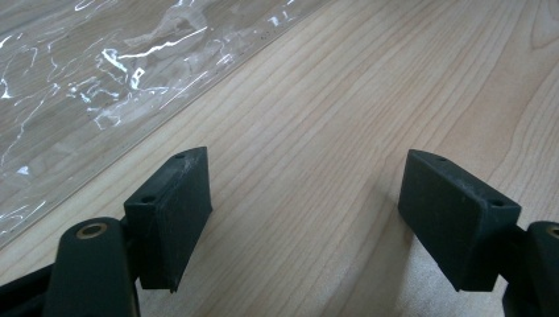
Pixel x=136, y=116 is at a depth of 124 millimeters.
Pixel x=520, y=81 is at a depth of 136 millimeters.
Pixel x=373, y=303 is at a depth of 92 millimeters.
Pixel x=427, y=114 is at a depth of 126 millimeters.
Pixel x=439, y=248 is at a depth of 72 millimeters.
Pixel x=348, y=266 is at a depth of 97 millimeters.
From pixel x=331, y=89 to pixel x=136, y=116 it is 88 millimeters.
